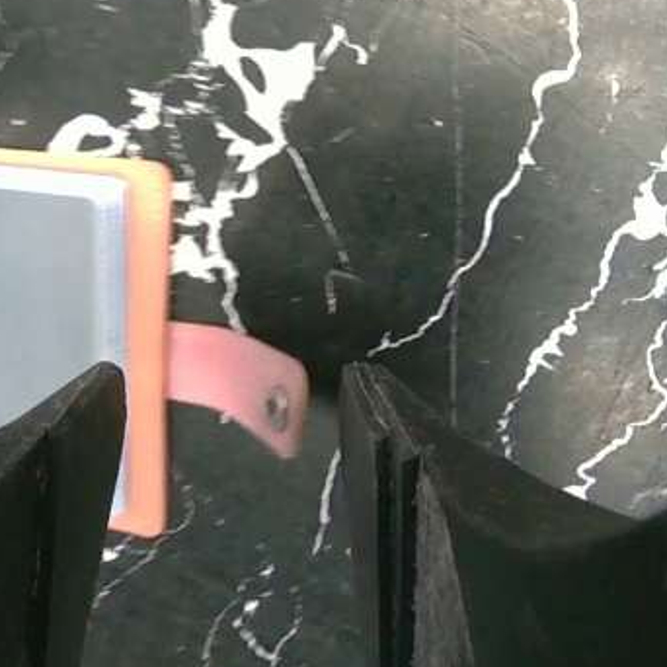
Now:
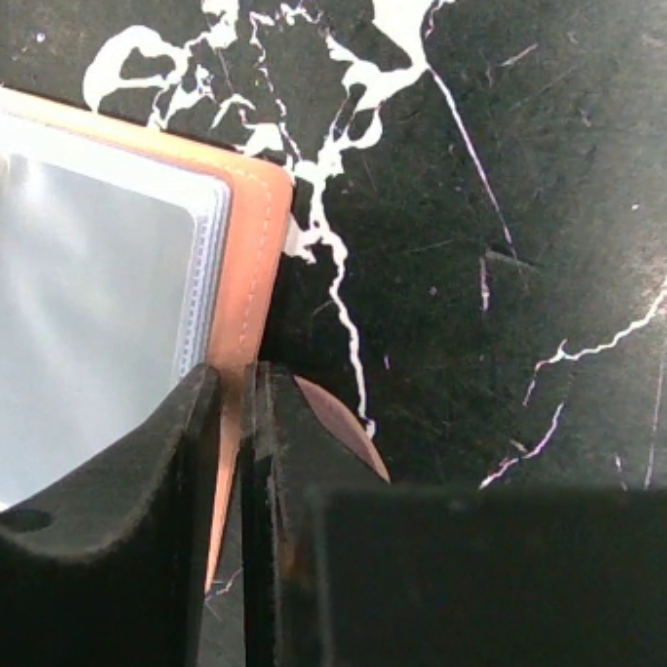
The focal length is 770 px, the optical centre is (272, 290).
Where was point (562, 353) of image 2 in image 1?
[386, 343]
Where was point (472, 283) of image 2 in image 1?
[321, 293]
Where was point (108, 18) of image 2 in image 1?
[67, 109]
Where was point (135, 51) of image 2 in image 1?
[85, 132]
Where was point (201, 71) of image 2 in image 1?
[132, 145]
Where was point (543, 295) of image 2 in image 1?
[370, 300]
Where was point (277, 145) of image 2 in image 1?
[186, 197]
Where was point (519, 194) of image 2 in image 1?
[348, 228]
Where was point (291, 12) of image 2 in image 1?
[192, 106]
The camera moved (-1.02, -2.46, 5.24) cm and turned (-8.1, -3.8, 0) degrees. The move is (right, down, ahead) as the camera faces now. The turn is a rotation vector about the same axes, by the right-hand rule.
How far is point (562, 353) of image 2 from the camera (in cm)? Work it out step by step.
Same point in image 1: (386, 343)
Lens distortion: small
Without the rotation = (386, 343) rotated by (8.1, 3.8, 0) degrees = (439, 234)
Shift in x = 439 − 562 = -123 px
Pixels from centre = 439 − 272 = 167 px
Depth = (focal length × move right − pixels from centre × move ahead) / shift = (770 × (-1.02) − 167 × 5.24) / (-123) = (-785.4 − 875.08) / (-123) = -1660.48 / (-123) = 13.5 cm
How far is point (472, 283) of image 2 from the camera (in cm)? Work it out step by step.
Same point in image 1: (321, 293)
Lens distortion: small
Without the rotation = (321, 293) rotated by (8.1, 3.8, 0) degrees = (373, 183)
Shift in y = 183 − 283 = -100 px
Pixels from centre = 183 − 290 = -107 px
Depth = (focal length × move down − pixels from centre × move ahead) / shift = (770 × (-2.46) − (-107) × 5.24) / (-100) = (-1894.2 − (-560.68)) / (-100) = -1333.52 / (-100) = 13.3 cm
